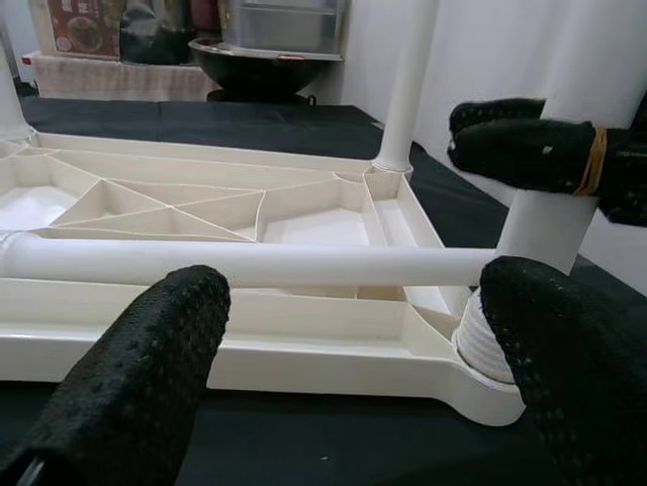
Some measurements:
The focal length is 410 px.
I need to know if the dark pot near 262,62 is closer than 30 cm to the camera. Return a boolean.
False

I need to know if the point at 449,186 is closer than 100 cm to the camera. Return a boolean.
True

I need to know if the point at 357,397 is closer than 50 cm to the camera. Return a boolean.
True

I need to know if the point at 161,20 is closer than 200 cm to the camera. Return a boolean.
True

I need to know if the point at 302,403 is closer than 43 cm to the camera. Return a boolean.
True

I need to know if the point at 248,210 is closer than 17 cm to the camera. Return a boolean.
False

